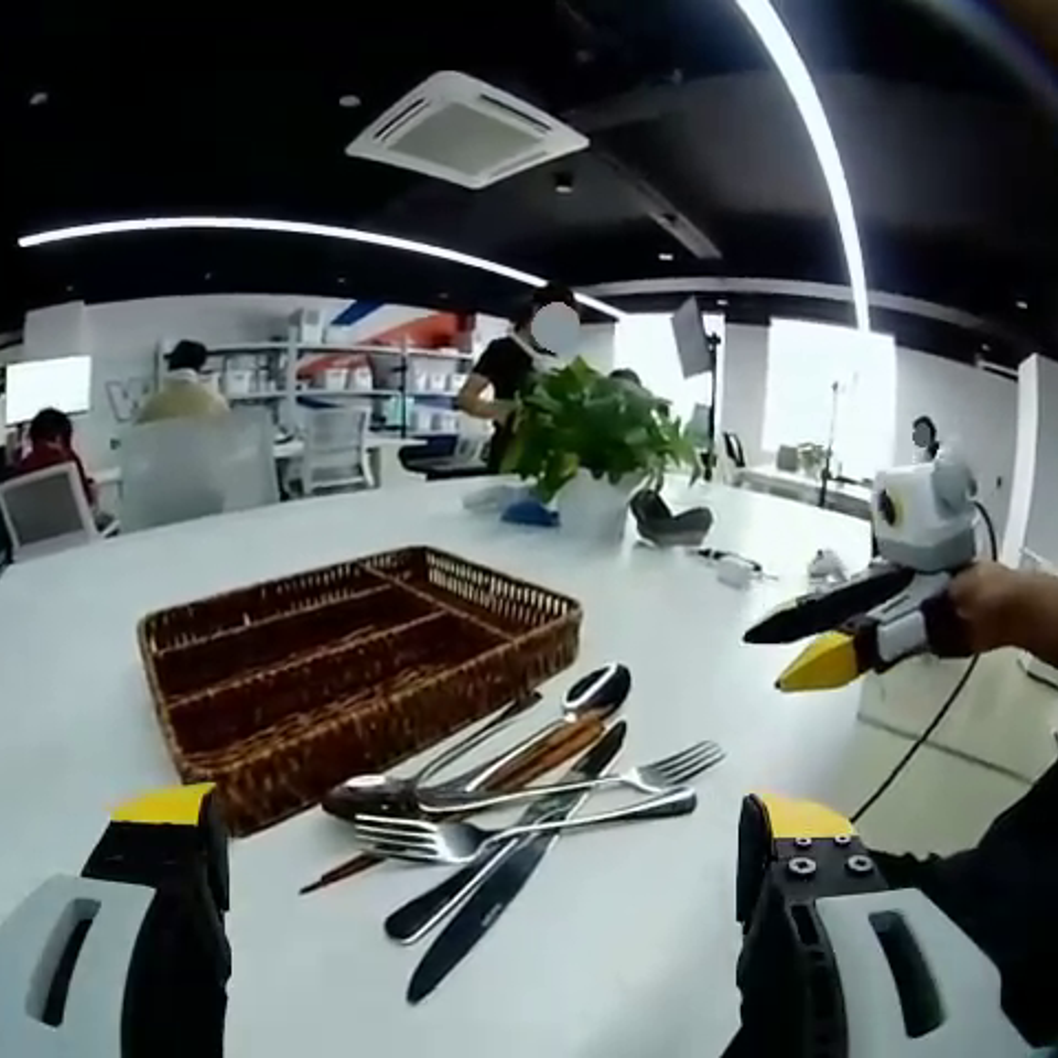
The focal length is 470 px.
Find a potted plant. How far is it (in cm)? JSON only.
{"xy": [591, 435], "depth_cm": 71.9}
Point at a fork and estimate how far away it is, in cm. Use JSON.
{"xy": [675, 770], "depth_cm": 27.1}
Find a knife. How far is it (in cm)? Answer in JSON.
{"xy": [510, 869], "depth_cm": 20.1}
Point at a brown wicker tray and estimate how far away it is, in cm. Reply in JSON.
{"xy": [294, 684], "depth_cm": 29.8}
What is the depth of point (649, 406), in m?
0.686
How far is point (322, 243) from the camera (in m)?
3.233
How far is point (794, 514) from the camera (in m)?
1.195
